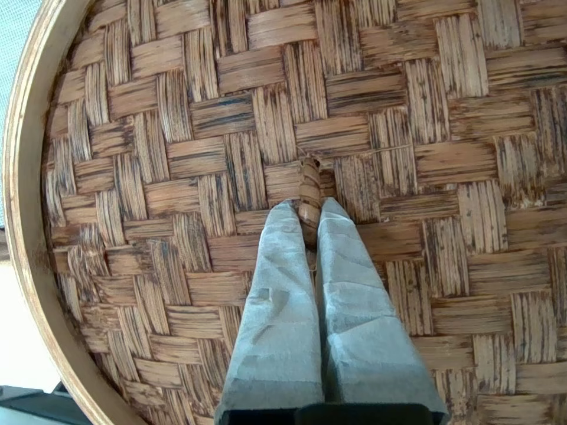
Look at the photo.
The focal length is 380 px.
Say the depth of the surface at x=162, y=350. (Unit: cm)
18.3 cm
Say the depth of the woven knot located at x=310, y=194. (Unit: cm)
14.6 cm
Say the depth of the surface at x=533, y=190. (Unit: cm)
14.1 cm
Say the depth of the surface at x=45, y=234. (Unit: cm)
19.4 cm
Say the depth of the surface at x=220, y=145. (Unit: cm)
16.7 cm
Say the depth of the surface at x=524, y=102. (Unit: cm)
13.6 cm
